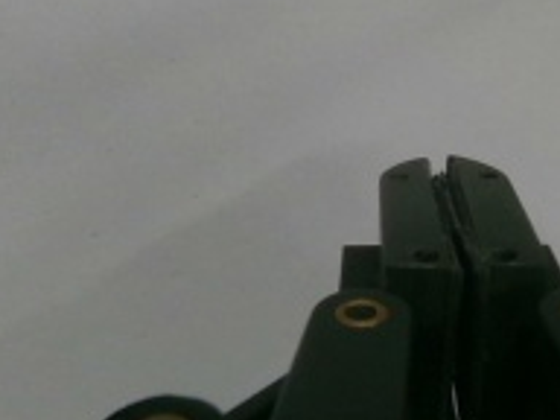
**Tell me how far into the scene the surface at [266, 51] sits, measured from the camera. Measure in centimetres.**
The camera is 16 centimetres from the surface at [266, 51].

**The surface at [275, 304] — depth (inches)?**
It's roughly 5 inches from the lens.

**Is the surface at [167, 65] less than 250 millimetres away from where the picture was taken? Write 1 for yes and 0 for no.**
1

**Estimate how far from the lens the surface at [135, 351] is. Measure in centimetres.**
Estimated at 13 centimetres.

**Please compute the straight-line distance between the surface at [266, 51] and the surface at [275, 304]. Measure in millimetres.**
Straight line: 65 millimetres.

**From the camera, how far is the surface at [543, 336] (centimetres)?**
The depth is 7 centimetres.

